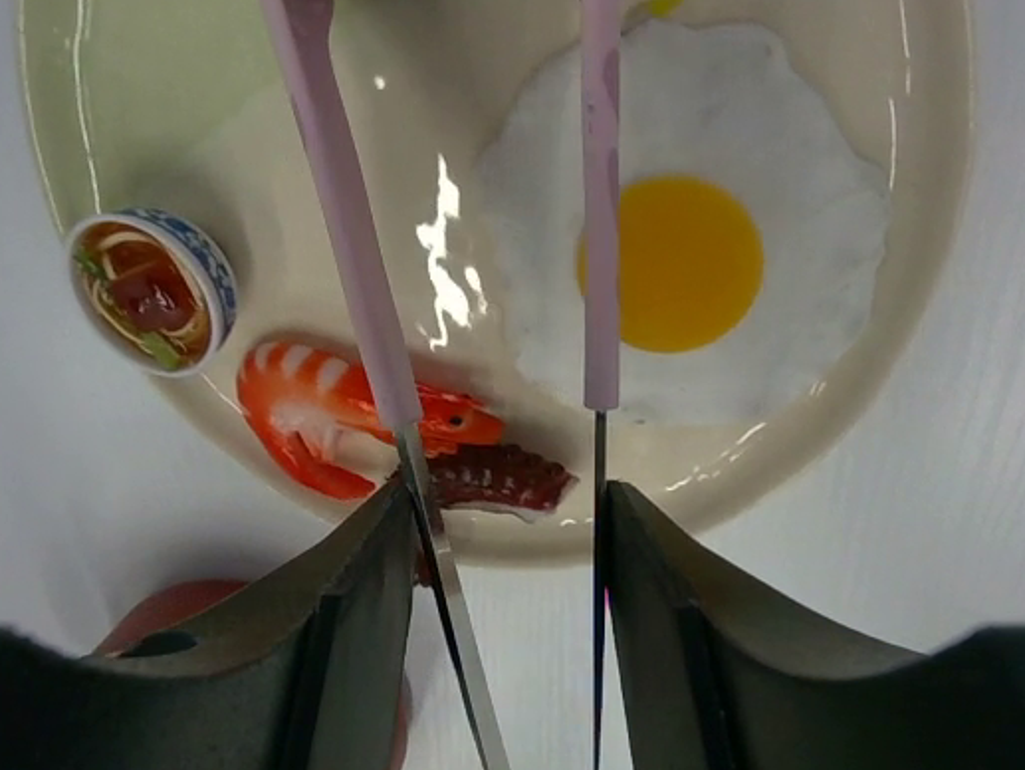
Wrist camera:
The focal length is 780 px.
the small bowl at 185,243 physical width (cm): 4.2
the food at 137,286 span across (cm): 3.8
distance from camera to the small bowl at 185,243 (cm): 17.6
